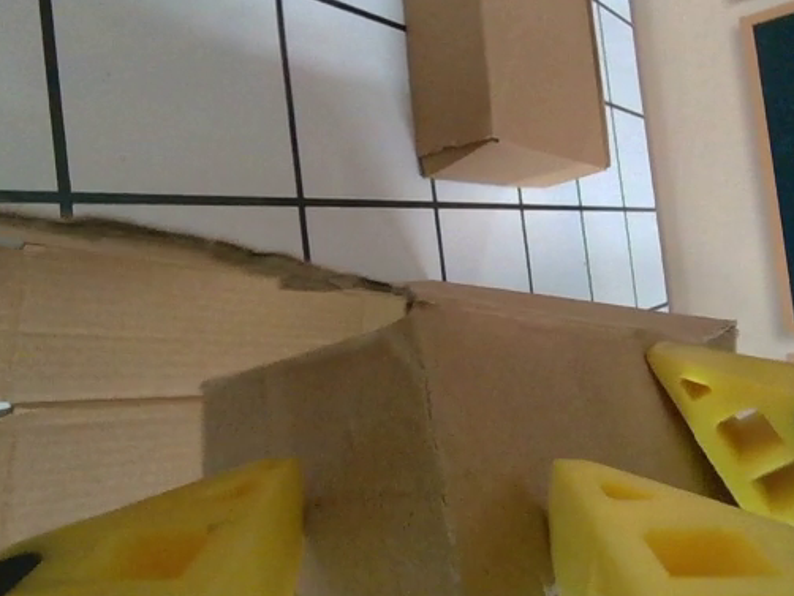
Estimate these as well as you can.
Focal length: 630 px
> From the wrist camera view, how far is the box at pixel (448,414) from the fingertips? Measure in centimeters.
1.3 centimeters
